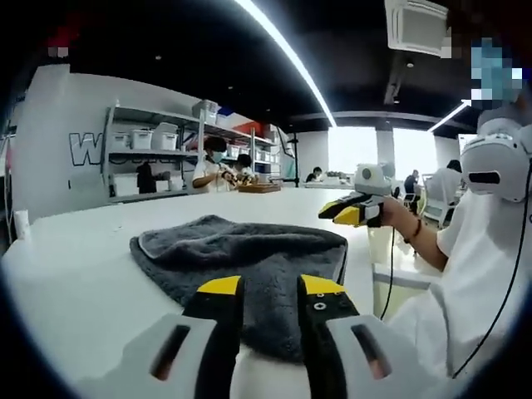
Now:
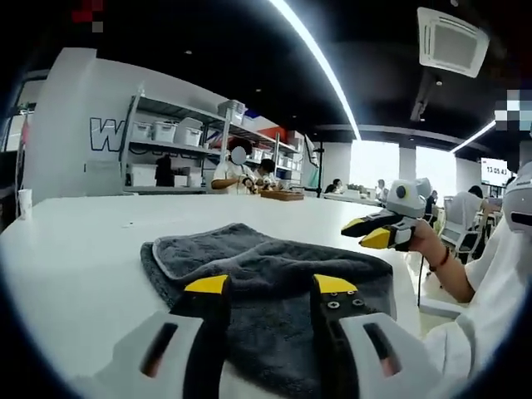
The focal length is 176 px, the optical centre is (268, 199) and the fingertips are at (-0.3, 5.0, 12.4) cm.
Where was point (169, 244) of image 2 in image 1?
[152, 236]
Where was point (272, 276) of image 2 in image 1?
[229, 248]
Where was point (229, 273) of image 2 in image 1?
[196, 247]
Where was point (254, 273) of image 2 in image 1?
[217, 248]
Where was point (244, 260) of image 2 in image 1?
[209, 240]
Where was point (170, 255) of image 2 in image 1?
[153, 244]
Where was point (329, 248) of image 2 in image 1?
[285, 226]
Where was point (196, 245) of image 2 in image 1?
[175, 235]
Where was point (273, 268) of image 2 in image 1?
[230, 242]
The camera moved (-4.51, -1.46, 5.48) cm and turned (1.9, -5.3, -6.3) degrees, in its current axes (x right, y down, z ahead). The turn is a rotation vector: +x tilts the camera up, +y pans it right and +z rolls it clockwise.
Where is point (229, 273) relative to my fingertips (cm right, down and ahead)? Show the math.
Match in image 1: (196, 247)
Lens distortion: small
Without the rotation = (196, 247) rotated by (-1.9, 5.3, 6.3) degrees = (209, 244)
Shift in y = 244 - 273 = -29 px
Pixels from centre = 244 - 199 = 45 px
Depth = (focal length * move down - pixels from centre * move ahead) / shift = (176 * (-1.46) - 45 * 5.48) / (-29) = (-256.96 - 246.6) / (-29) = -503.56 / (-29) = 17.4 cm
Right of the camera: about -4.2 cm
Down from the camera: about 8.0 cm
From the fingertips = (right, down, depth) - fingertips = (-4.2, 8.0, 17.4) - (-0.3, 5.0, 12.4) = (-3.9, 3.0, 5.0) cm
Between the fingers? no
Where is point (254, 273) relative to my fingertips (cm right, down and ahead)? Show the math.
Match in image 1: (217, 248)
Lens distortion: too large to triangulate
Depth: about 19.1 cm
Right of the camera: about -1.6 cm
Down from the camera: about 8.6 cm
From the fingertips = (right, down, depth) - fingertips = (-1.6, 8.6, 19.1) - (-0.3, 5.0, 12.4) = (-1.3, 3.6, 6.7) cm
Between the fingers? no
